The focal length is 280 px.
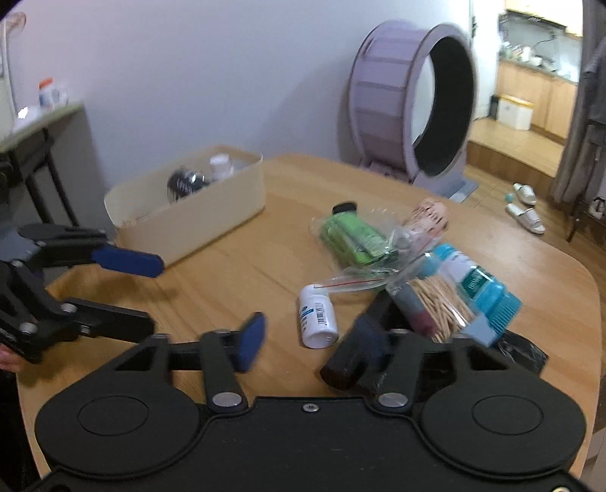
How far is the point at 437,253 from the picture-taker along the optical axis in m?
0.217

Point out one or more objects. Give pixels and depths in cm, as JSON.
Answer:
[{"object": "white pill bottle", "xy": [317, 316], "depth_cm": 20.2}, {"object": "overlapping plastic bag", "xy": [363, 273], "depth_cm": 21.9}, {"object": "worktop", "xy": [242, 273], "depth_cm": 27.6}]

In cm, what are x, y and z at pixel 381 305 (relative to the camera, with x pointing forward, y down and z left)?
(21.0, 4.2, -5.4)

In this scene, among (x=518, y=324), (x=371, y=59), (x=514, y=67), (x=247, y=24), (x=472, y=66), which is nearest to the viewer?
(x=518, y=324)

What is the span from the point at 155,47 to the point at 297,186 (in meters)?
0.689

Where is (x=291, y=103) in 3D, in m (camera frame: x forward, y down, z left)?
(1.002, -0.578, 0.076)

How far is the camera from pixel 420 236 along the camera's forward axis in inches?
9.38

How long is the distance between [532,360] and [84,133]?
3.362ft

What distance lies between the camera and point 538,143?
181.4 cm

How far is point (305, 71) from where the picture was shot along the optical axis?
3.132 ft

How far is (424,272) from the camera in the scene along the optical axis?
19.6 centimetres

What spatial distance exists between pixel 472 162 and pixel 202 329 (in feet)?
6.808

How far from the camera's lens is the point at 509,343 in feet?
0.604

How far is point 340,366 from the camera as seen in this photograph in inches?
6.61

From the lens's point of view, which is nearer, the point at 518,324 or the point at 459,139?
the point at 518,324

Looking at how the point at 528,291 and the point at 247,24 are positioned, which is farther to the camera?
the point at 247,24

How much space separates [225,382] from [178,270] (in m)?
0.250

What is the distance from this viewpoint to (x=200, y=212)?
28.1cm
